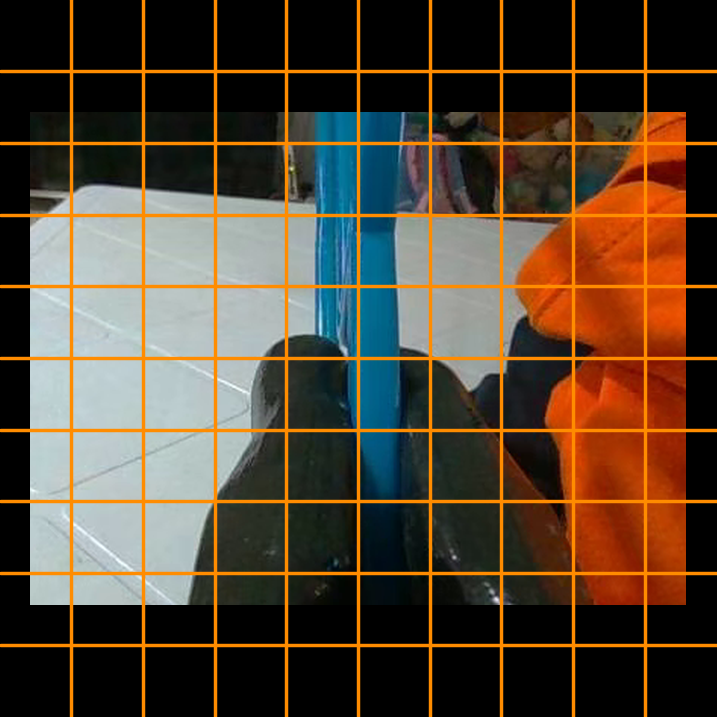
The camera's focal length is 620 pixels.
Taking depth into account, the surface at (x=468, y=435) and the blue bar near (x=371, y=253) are 2.6cm apart.
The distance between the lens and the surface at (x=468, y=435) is 7.2cm.
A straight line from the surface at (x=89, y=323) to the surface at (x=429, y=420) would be 34.8cm long.
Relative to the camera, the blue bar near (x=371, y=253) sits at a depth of 8.1cm.
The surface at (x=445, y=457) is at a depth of 6.9cm.
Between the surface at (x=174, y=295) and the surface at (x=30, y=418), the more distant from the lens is the surface at (x=174, y=295).
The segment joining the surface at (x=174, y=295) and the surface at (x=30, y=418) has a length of 16.9cm.
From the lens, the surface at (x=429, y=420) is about 7.4cm away.
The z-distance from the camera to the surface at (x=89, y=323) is 37.4cm.
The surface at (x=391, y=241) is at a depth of 8.2cm.
